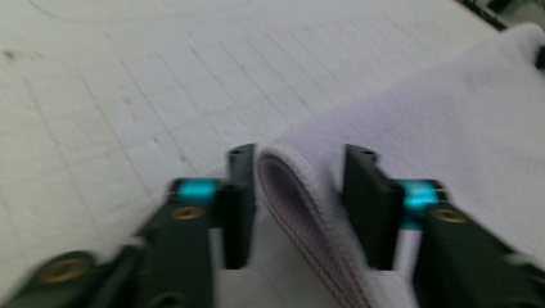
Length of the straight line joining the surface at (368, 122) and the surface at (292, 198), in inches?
Roughly 3.1 in
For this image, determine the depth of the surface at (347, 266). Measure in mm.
Roughly 86 mm
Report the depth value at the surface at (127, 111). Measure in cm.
Roughly 12.5 cm
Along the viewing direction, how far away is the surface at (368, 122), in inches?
Roughly 6.0 in
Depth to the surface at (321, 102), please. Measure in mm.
Roughly 173 mm
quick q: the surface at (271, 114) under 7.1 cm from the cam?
No
